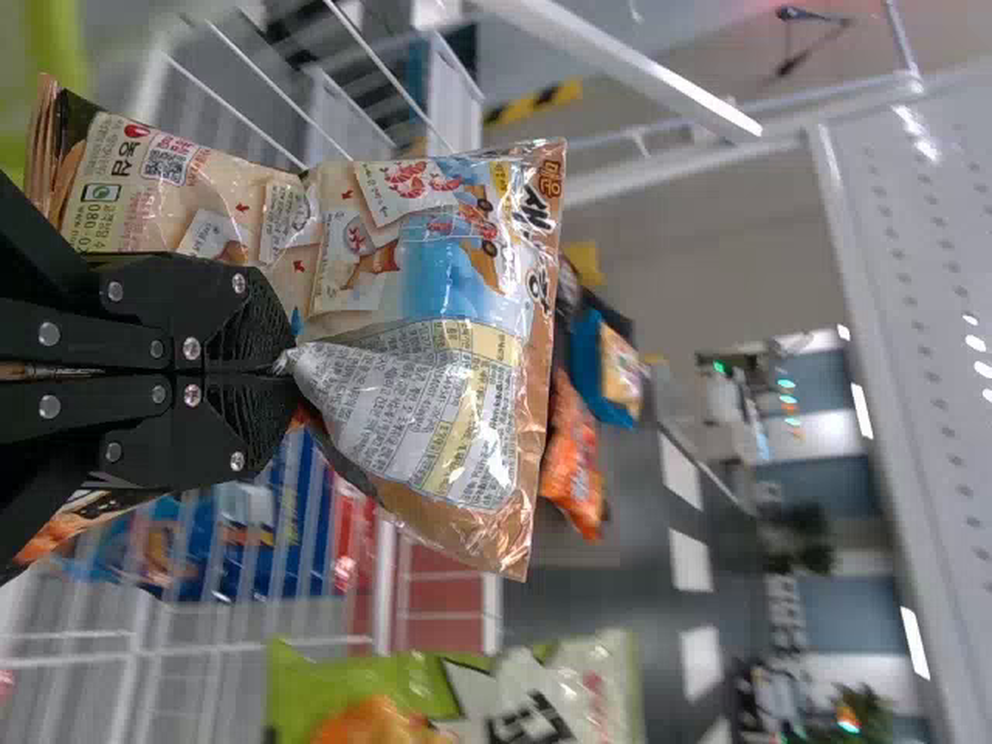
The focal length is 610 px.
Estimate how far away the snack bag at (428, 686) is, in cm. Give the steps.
True size ≈ 21.5 cm
Opposite edges: (268, 686), (639, 686)
Size in pixels = 639 - 268 = 371 px
Depth = focal length · true size / size in pixels = 610 · 21.5 / 371 = 35.4 cm
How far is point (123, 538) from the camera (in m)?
0.417
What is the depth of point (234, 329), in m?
0.151
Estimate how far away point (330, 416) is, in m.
0.166
